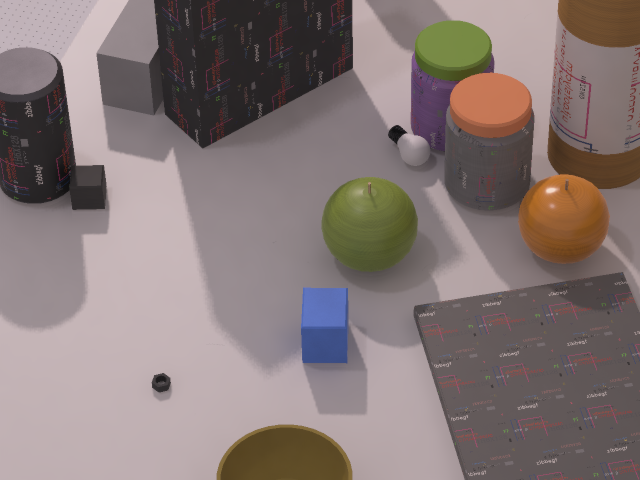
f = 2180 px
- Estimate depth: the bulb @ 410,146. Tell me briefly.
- About 1.83 m.
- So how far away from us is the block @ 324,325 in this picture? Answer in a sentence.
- The block @ 324,325 sits about 1.66 m away.
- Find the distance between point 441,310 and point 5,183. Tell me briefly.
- About 0.38 m, straight-line.
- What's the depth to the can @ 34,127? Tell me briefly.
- 1.76 m from the camera.
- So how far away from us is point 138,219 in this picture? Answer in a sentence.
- It's about 1.81 m away.
